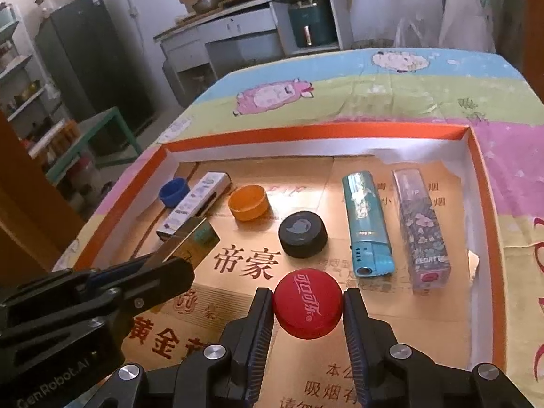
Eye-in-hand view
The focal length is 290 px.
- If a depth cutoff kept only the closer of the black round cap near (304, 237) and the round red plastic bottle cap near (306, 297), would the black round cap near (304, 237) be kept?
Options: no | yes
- no
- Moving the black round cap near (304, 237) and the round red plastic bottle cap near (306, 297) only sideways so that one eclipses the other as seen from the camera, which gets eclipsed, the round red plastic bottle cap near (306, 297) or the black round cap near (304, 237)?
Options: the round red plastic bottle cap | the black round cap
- the black round cap
